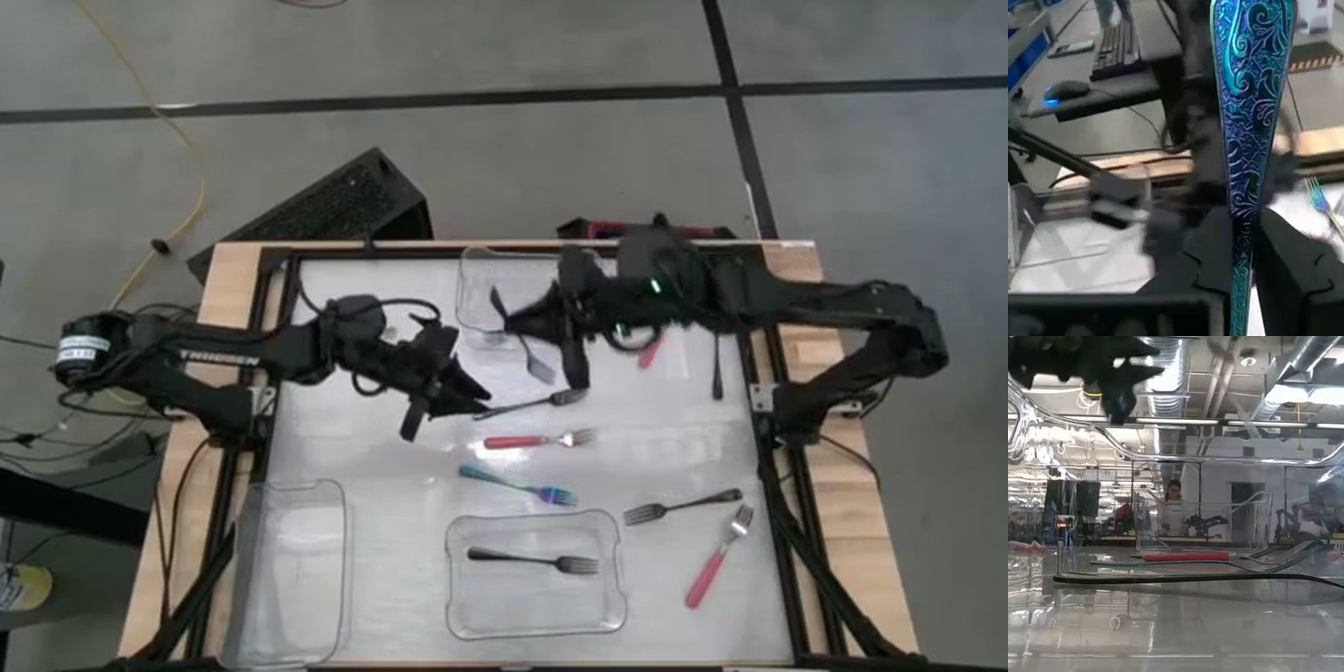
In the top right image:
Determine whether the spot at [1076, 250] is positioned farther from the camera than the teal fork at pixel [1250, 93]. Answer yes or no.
yes
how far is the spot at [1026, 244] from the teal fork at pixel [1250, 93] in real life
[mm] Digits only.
667
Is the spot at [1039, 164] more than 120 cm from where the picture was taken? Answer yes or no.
no
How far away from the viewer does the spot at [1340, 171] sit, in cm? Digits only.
64.1
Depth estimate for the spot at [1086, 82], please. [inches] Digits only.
39.6
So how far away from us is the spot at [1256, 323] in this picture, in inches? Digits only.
18.3
